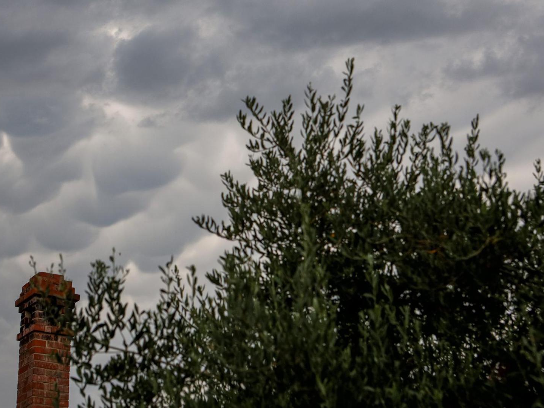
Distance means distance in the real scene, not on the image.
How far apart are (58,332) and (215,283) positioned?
7.62ft

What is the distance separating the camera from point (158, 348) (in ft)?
29.6

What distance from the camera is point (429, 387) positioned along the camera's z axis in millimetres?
7973

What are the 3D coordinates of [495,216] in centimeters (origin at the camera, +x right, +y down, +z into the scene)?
(280, 15, 783)

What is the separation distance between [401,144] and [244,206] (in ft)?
8.54

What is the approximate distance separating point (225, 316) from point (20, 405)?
7.78 meters

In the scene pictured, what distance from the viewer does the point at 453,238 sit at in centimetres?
770

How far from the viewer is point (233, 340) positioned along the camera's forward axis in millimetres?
7355

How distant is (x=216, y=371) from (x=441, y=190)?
3.81 meters

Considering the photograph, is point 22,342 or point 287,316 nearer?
point 287,316

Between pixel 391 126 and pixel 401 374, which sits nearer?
pixel 401 374

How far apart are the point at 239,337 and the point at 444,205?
121 inches

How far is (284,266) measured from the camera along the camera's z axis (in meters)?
8.87

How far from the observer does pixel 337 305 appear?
9.03 metres

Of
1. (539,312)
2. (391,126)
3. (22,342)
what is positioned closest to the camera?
(539,312)

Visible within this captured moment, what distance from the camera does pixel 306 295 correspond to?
683cm

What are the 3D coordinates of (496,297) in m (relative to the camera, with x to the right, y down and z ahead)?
(2.98, 1.24, 8.30)

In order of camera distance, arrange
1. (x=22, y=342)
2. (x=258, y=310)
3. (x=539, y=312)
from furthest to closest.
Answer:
(x=22, y=342), (x=539, y=312), (x=258, y=310)

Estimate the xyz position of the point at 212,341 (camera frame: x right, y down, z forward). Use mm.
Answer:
(-802, 1844, 8351)

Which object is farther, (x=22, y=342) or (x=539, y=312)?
(x=22, y=342)

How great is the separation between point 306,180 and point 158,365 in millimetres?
3429

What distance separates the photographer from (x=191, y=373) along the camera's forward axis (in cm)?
876

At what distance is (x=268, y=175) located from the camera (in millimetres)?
9953
